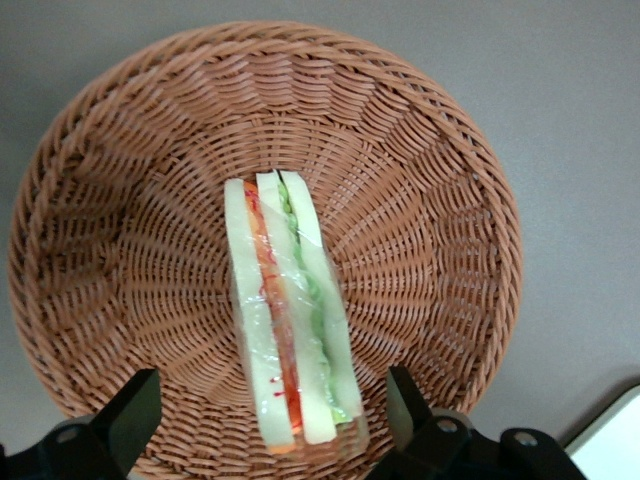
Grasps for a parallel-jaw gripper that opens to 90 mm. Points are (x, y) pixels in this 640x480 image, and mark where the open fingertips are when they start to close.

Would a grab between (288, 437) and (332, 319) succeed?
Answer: No

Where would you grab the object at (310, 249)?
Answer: [[230, 345], [366, 317]]

